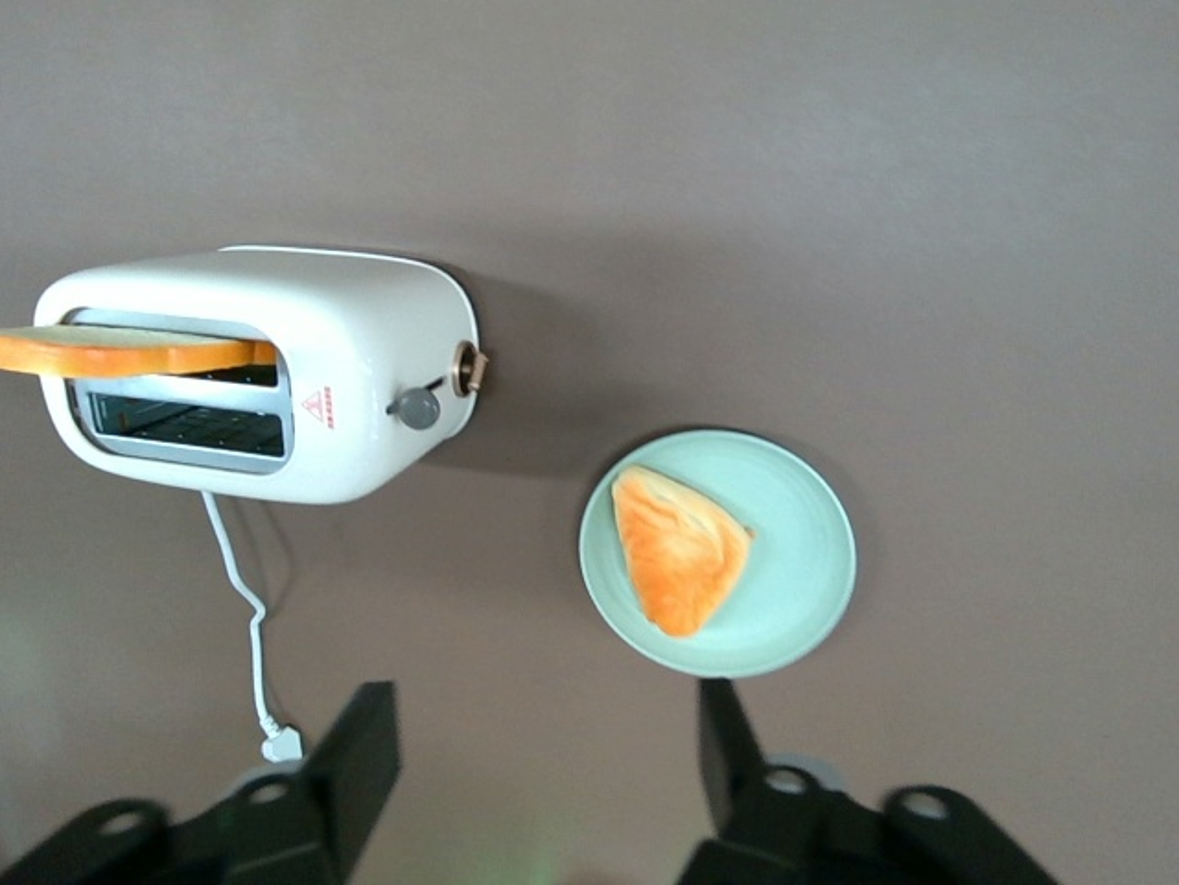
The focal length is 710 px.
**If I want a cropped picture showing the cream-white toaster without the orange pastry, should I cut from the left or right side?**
Right

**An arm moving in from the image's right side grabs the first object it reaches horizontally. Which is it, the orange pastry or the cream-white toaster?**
The orange pastry

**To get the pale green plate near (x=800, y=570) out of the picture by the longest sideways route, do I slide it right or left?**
Left

